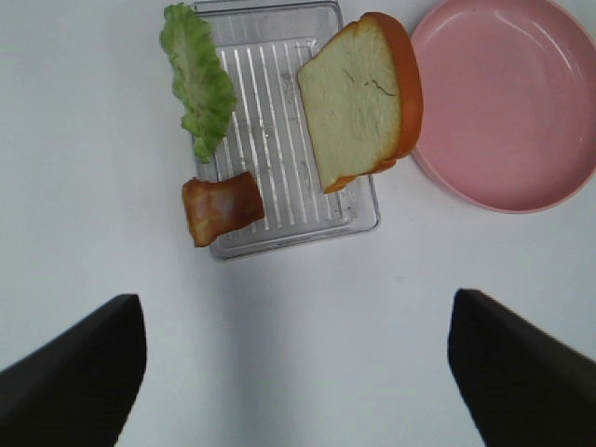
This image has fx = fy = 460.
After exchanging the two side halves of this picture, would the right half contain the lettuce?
yes
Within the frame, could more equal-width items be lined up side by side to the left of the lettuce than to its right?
no
